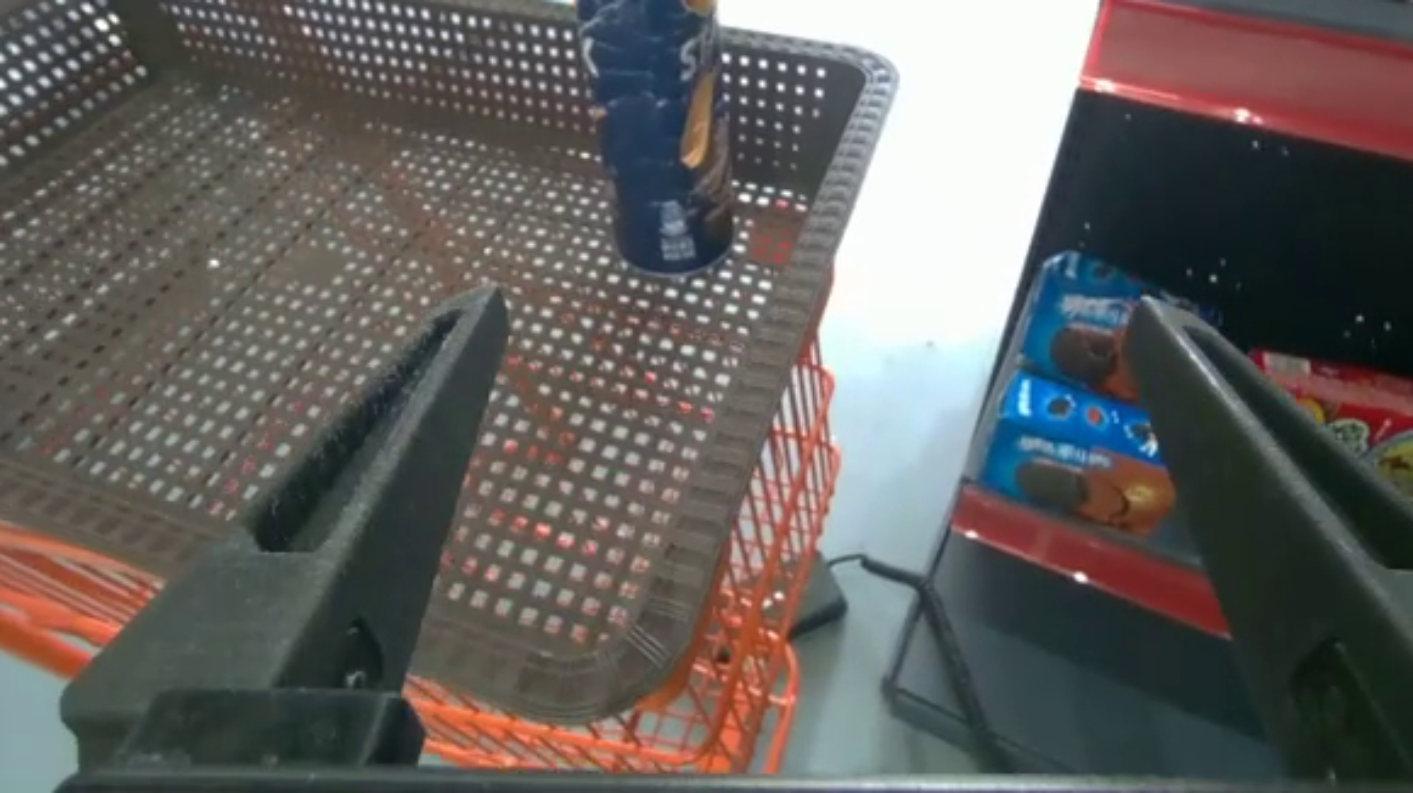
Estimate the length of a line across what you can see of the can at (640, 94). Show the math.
Real span ≈ 5.5 cm
Endpoints: (593, 97), (721, 91)
Span in pixels = √((721 - 593)² + (97 - 91)²) = 128 px
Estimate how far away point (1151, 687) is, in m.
0.90
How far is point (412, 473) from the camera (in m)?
0.10
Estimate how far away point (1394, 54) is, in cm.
29.8
